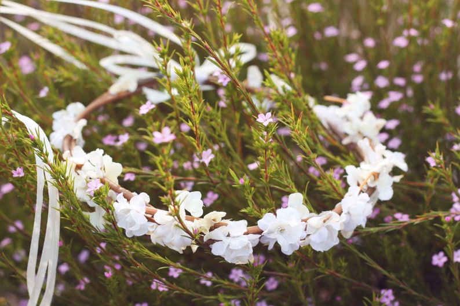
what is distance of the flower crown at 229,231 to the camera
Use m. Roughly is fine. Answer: 0.38
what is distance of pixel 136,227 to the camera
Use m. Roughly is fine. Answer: 0.38
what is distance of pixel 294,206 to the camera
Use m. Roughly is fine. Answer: 0.39
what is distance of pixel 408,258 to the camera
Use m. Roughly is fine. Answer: 0.47
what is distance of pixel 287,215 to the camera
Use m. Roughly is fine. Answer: 0.39
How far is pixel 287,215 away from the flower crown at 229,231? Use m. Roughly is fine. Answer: 0.03
